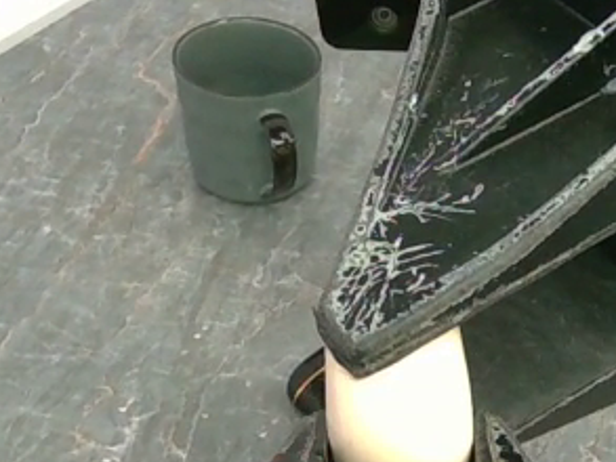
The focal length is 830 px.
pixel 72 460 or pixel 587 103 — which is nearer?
pixel 587 103

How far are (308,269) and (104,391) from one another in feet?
0.465

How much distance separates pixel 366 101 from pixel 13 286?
29.2cm

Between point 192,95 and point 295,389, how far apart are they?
19.0 centimetres

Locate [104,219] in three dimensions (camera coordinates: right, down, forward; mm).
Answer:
(-127, -6, 546)

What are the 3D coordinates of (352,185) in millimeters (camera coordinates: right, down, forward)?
(31, -30, 575)

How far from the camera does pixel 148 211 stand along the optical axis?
0.552m

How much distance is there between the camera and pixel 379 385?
0.120 m

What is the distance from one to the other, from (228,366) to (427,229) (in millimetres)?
344

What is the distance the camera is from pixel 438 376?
4.81 inches

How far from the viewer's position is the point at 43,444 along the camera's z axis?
0.423 meters

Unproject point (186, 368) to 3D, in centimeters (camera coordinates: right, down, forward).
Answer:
(-6.6, 7.6, 45.8)

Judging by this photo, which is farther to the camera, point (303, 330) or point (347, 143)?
point (347, 143)

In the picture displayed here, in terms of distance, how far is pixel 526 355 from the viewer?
0.171 m

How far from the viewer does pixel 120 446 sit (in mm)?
421

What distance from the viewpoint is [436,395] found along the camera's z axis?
12.0 cm

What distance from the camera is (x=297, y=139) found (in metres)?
0.527

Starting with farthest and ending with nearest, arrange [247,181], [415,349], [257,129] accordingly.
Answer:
[247,181]
[257,129]
[415,349]

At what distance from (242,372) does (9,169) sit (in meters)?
0.233

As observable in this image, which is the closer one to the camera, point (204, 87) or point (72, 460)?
point (72, 460)

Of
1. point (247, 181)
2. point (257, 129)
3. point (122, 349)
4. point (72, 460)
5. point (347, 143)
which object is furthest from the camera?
point (347, 143)

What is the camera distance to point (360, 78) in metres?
0.672

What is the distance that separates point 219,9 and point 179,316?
1.142 feet
